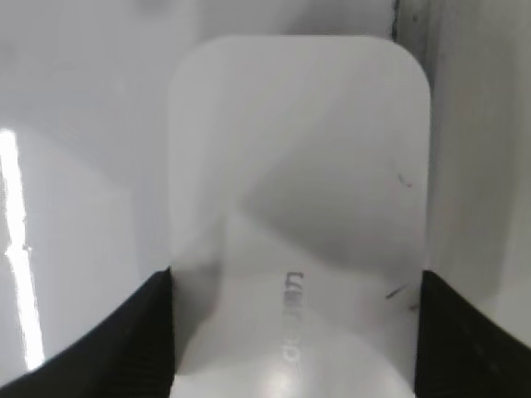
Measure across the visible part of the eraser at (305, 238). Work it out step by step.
Physical size ~ 6.0 cm
Edges: (171, 238), (424, 238)
Size in the image = 424 - 171 = 253 px
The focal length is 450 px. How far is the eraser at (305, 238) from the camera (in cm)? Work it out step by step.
Depth = focal length * physical size / size in the image = 450 * 6.0 / 253 = 10.7 cm
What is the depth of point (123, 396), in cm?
7.9
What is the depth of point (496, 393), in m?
0.070
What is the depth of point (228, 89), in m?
0.103
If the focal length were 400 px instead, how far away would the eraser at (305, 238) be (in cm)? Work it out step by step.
Depth = focal length * physical size / size in the image = 400 * 6.0 / 253 = 9.5 cm
